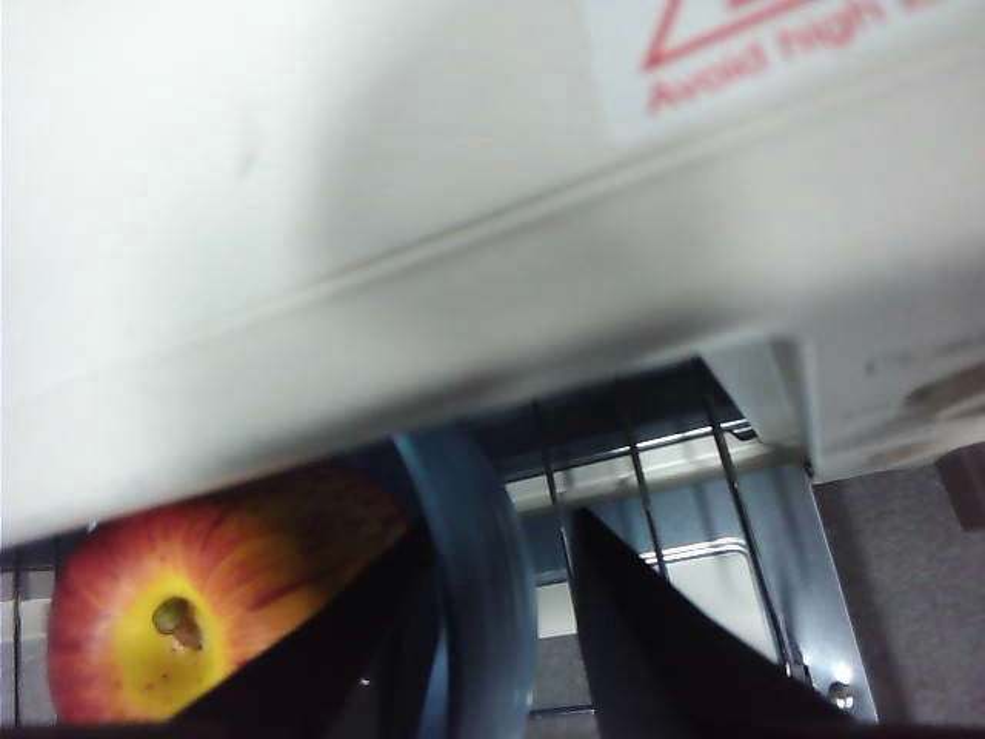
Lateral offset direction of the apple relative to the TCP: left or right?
Left
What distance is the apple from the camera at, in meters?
Around 0.120 m
